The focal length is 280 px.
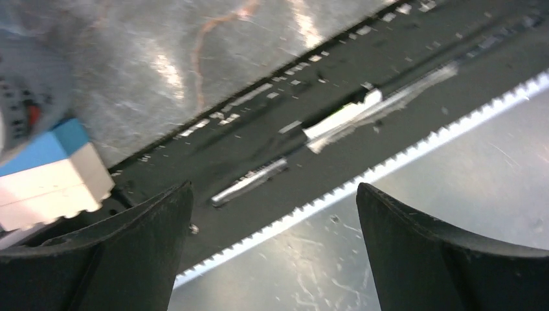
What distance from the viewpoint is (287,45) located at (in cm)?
20.3

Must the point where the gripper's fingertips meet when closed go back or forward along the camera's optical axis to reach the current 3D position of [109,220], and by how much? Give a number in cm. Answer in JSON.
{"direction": "back", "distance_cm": 5.5}

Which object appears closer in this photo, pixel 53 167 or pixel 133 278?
pixel 133 278

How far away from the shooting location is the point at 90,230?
86mm

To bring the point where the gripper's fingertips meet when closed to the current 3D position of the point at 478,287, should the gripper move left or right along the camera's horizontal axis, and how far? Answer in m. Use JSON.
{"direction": "right", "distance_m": 0.045}

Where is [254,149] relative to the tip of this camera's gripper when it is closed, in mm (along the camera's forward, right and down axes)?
(81, -18, -24)

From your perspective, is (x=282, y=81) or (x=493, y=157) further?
(x=493, y=157)

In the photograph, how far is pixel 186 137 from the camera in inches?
8.55

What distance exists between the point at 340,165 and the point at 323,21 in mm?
118

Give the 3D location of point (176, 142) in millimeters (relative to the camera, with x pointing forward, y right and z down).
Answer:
(218, -80, -11)

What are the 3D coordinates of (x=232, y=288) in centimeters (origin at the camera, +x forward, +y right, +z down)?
(28.7, -4.8, 13.6)

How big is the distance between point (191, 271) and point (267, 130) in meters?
0.16

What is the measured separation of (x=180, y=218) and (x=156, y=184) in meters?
0.11

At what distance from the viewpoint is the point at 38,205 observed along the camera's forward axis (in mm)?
187

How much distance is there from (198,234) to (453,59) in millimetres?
264

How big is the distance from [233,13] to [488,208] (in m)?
0.32

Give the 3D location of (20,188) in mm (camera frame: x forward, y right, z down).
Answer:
(181, -169, 21)

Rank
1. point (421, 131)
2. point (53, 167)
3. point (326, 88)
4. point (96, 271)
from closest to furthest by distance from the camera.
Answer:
point (96, 271), point (53, 167), point (326, 88), point (421, 131)

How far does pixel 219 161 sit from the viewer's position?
0.23 metres

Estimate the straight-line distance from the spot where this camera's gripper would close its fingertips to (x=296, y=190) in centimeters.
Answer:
10.4

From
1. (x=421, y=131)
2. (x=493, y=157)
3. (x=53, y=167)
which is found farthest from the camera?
(x=493, y=157)

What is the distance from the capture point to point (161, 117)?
8.23 inches

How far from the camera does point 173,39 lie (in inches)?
7.45

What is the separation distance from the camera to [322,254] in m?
0.29

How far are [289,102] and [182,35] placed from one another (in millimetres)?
89

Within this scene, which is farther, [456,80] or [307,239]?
[307,239]

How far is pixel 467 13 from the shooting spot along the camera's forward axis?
21.4 centimetres
